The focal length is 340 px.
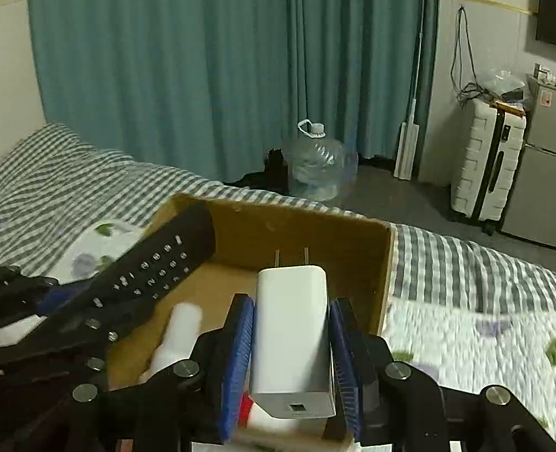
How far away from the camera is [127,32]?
1031 millimetres

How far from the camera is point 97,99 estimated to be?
3.430 ft

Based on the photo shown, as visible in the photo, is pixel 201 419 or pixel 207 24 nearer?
pixel 201 419

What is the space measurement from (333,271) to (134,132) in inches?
46.54

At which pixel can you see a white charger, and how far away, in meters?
(292, 332), 0.114 meters

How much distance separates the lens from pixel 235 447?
0.867ft

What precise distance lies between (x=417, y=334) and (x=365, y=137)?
6.424ft

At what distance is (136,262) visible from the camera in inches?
7.14

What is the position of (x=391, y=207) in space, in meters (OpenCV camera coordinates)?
(0.631, -0.099, 1.812)

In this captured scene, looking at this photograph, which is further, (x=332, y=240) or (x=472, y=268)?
(x=472, y=268)

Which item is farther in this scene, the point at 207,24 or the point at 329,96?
the point at 329,96

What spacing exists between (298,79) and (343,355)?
7.349 feet

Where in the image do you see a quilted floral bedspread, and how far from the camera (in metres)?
[538,375], 0.234 metres

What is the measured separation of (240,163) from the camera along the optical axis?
1.905 meters

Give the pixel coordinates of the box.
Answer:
(230,290)

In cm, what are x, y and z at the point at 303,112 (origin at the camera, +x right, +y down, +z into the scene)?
(16.9, -77.6, 222.4)

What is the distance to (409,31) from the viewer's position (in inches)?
64.42

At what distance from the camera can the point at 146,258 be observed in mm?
188

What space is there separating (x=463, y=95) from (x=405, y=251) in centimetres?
167.3

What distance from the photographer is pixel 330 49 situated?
191.8 centimetres
